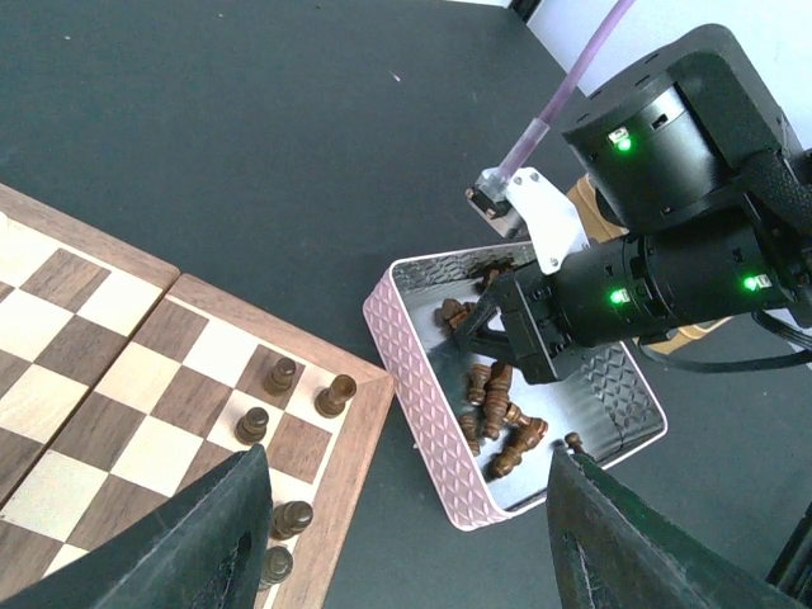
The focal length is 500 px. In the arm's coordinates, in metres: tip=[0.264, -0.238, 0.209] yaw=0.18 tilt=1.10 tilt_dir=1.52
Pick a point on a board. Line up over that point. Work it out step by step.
Board: at (156, 421)
Going straight down, the gripper lands at: (277, 563)
Offset right in the image ≈ -0.061 m
Offset up in the image ≈ 0.063 m
Image right, in the arm's axes = (cos(yaw), sin(yaw)) = (cos(0.18), sin(0.18)) = (0.984, 0.179)
Image up, in the arm's axes = (-sin(yaw), cos(yaw)) = (-0.179, 0.984)
Move = offset right × image right + offset up × image up = -0.061 × (0.984, 0.179) + 0.063 × (-0.179, 0.984) = (-0.071, 0.051) m
Target = tip + move = (0.264, -0.238) + (-0.071, 0.051) = (0.193, -0.187) m
Distance to move = √((-0.071)² + 0.051²) = 0.087 m
Already lined up (within 0.02 m)? 0.087 ≥ 0.02, so no
